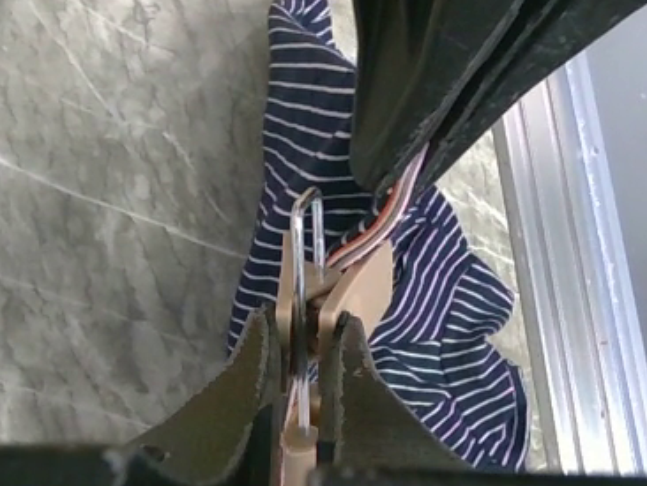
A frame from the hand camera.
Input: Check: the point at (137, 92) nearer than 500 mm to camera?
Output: Yes
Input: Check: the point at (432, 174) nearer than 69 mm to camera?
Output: No
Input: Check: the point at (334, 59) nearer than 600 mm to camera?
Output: Yes
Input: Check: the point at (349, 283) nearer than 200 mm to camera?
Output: Yes
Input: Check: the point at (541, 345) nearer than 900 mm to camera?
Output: Yes
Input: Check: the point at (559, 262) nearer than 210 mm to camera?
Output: No
